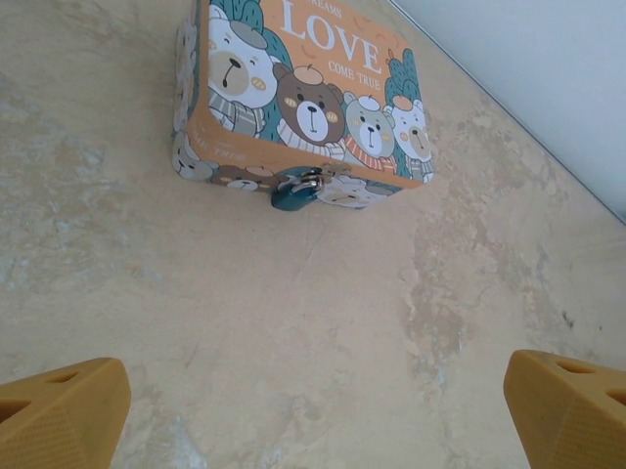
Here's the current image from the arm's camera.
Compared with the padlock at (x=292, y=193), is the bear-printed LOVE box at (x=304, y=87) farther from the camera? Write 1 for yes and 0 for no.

0

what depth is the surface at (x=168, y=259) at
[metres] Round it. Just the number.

0.23

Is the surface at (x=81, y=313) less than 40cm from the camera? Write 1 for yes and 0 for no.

1

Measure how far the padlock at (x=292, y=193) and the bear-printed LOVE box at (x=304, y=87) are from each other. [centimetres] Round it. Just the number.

7

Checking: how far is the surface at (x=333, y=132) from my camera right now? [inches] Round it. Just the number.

9

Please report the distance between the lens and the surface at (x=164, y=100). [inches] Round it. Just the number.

10

